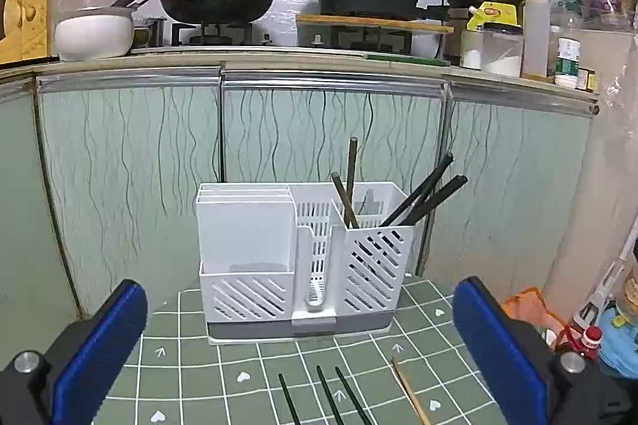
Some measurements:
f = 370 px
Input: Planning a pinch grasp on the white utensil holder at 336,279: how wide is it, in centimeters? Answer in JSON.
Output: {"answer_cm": 23.8}
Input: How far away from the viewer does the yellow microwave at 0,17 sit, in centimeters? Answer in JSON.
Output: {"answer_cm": 74.2}
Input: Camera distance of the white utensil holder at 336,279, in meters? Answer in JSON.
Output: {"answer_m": 0.414}
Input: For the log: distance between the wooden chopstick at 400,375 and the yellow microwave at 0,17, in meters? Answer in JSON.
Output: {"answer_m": 1.259}
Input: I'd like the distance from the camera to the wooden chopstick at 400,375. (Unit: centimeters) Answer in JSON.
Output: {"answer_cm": 38.2}
